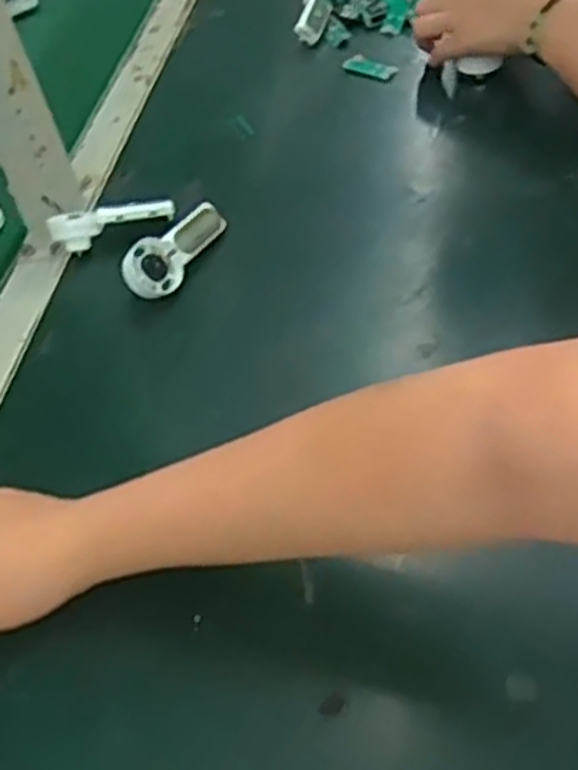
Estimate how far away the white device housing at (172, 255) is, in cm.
61.7
